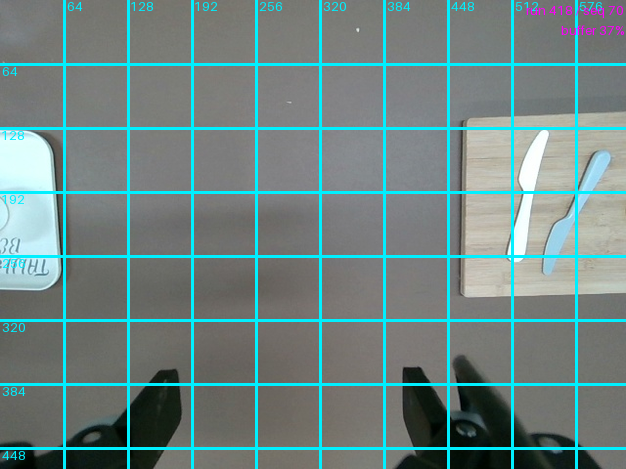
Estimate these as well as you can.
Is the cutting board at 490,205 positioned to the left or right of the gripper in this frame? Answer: right
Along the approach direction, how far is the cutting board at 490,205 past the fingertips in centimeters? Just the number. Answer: 34.7
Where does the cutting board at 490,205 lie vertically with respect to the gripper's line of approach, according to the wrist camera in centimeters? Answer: up by 6.0
